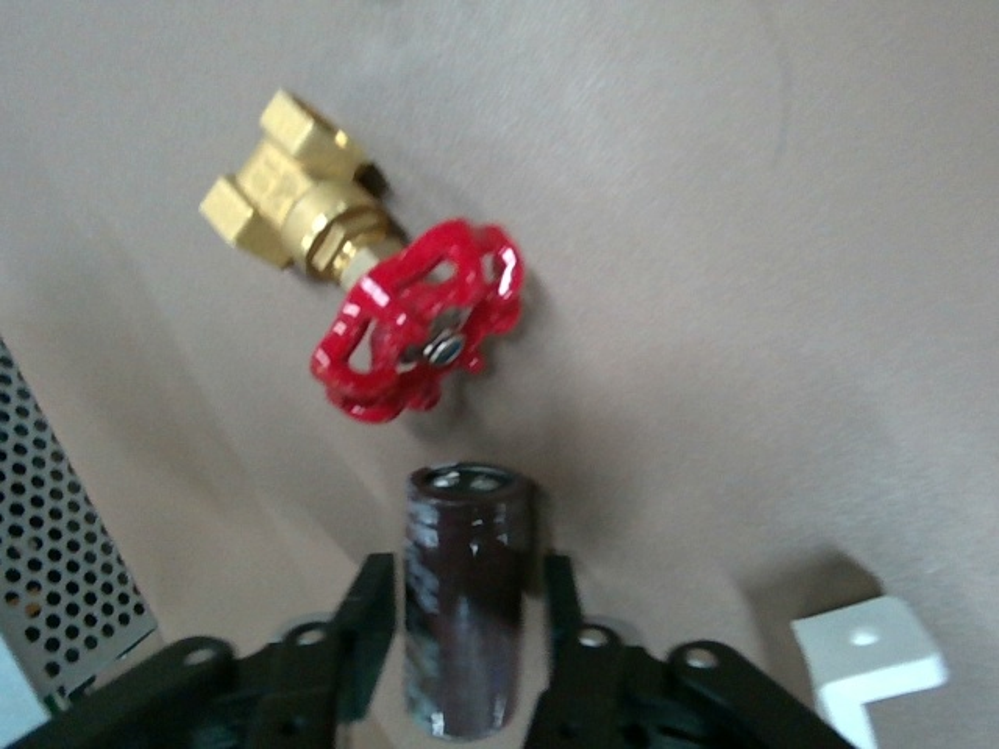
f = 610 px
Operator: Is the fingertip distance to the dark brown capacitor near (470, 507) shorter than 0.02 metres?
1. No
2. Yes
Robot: 1
